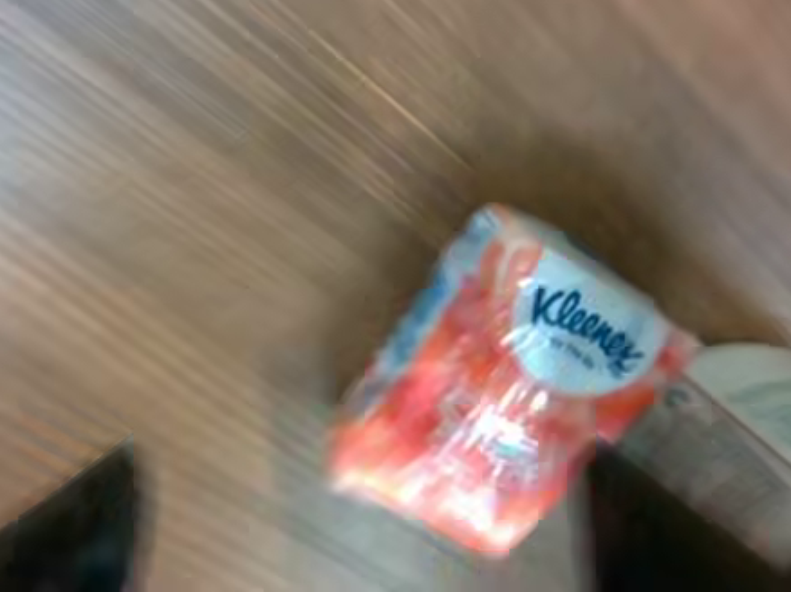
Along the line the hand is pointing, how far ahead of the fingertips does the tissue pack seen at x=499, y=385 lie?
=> 2.7cm
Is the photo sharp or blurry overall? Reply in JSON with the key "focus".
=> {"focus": "blurry"}
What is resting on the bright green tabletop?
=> The surface is brown, not green.
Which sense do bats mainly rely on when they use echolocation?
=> Bats mainly rely on hearing when they echolocate.
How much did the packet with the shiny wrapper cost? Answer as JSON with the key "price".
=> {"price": "can't tell from the photo"}
